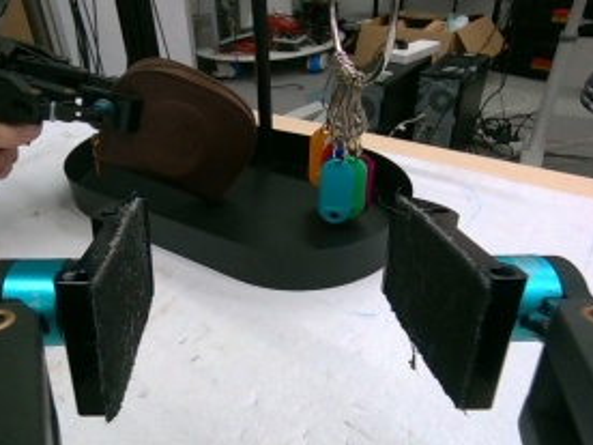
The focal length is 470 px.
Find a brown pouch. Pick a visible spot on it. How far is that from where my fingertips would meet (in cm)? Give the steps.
Where the fingertips would meet: at (268, 284), depth ≈ 11.2 cm
Brown pouch: at (190, 147), depth ≈ 32.9 cm
Ahead = object depth − fingertip depth = 32.9 − 11.2 = 21.7 cm
Right of the fingertips ≈ -3.8 cm
Down from the fingertips ≈ -8.4 cm
Straight-line distance = √(ahead² + right² + down²) = √(21.7² + (-3.8)² + (-8.4)²) = 23.6 cm
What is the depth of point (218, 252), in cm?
29.4
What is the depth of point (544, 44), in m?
2.292
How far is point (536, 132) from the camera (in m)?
1.554
